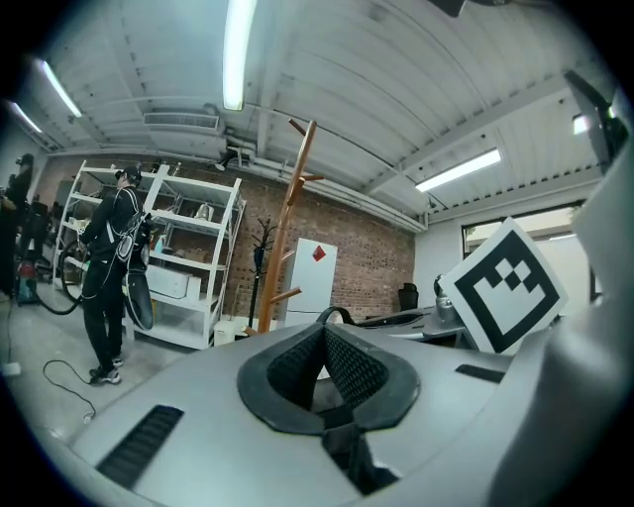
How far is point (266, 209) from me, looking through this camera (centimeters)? 212.9 cm.
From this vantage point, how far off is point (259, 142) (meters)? 1.627 m.
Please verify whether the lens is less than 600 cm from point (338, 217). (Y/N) Y.
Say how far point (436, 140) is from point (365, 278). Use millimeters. 2377 mm.
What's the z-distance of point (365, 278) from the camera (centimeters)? 266.6 cm.
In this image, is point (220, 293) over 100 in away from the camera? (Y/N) N.
